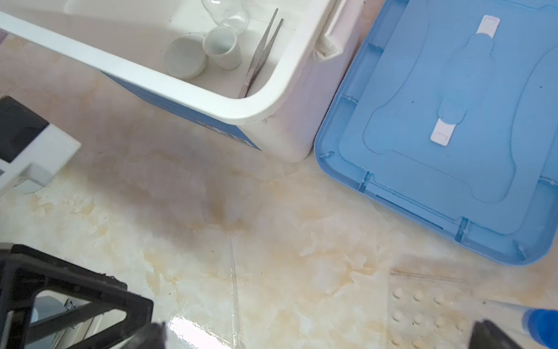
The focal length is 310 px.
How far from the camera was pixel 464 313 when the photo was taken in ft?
0.904

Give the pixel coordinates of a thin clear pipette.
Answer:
(236, 317)

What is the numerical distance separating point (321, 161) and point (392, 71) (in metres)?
0.134

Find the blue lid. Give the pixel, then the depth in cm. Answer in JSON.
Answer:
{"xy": [471, 98], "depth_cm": 31.9}

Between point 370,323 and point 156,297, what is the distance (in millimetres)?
233

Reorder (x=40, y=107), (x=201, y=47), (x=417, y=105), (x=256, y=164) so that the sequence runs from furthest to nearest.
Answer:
(x=40, y=107) → (x=201, y=47) → (x=256, y=164) → (x=417, y=105)

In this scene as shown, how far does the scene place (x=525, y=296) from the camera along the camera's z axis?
0.868ft

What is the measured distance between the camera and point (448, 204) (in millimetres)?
298

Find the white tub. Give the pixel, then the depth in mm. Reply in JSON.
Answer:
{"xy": [17, 21], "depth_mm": 284}

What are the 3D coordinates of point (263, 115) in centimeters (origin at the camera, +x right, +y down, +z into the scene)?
(-0.9, -3.5, 20.0)

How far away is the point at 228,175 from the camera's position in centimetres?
38.6

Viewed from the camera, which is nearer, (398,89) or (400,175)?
(400,175)

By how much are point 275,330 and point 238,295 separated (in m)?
0.053

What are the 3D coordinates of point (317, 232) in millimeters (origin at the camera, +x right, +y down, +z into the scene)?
(43, 58, 337)

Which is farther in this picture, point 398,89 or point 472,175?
point 398,89

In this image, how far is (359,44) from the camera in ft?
1.253

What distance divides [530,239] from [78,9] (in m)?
0.526

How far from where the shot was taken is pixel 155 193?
16.11 inches

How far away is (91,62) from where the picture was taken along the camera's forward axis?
0.814ft

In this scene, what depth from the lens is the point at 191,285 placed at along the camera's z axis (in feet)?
1.189
